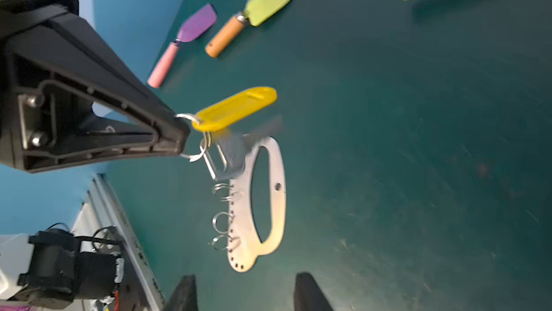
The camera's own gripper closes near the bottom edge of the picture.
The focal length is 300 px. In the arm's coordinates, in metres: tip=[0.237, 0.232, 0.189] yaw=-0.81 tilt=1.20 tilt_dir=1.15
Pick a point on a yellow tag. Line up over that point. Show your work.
Yellow tag: at (235, 109)
Spot straight below the gripper: (421, 304)
Error right in the picture ≈ -0.012 m
Error up in the picture ≈ 0.073 m
Picture right, in the arm's axes = (cos(yaw), sin(yaw)) = (cos(-0.81), sin(-0.81)) = (0.689, -0.724)
Picture up, in the arm's axes = (-sin(yaw), cos(yaw)) = (0.724, 0.689)
Move = error right × picture right + error up × picture up = -0.012 × (0.689, -0.724) + 0.073 × (0.724, 0.689) = (0.045, 0.059) m
Target = tip + move = (0.237, 0.232) + (0.045, 0.059) = (0.282, 0.291) m
Distance to move = √(0.045² + 0.059²) = 0.074 m
Lined up before the move (within 0.02 m)? 0.074 ≥ 0.02, so no
